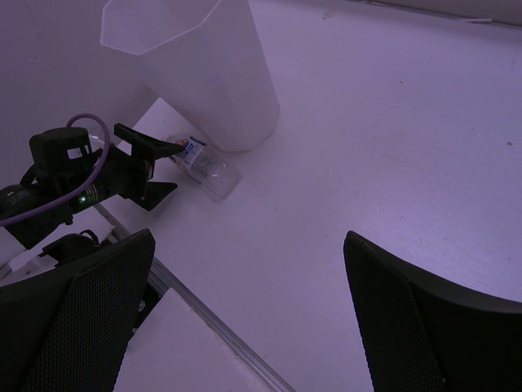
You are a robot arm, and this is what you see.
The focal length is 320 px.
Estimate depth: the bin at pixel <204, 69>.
434 mm
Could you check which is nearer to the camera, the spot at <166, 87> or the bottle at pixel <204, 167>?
the spot at <166, 87>
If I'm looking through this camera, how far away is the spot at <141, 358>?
530 mm
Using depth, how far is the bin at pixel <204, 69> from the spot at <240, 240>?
282 mm
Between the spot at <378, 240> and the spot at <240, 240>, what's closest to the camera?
the spot at <378, 240>
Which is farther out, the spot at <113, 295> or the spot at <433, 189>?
the spot at <433, 189>
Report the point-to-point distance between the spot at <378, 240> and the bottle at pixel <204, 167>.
323 mm
